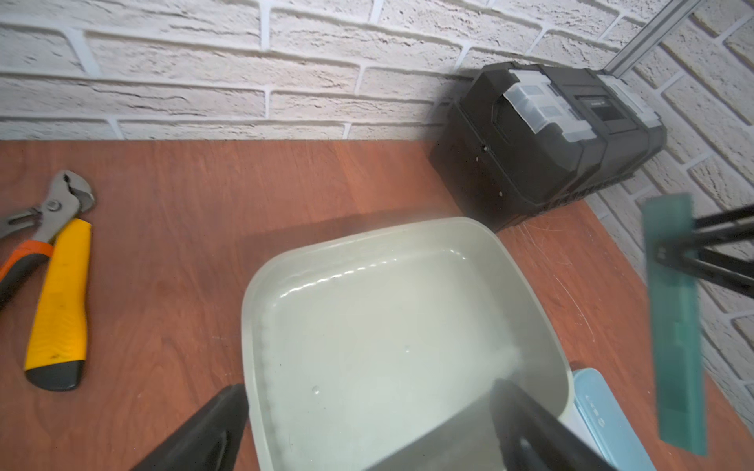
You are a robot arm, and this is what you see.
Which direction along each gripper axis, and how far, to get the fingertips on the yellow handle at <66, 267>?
Left 292 mm, down 46 mm and forward 152 mm
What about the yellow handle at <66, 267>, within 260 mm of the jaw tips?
No
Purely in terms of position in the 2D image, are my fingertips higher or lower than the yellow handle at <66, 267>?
Lower
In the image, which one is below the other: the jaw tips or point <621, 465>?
Point <621, 465>
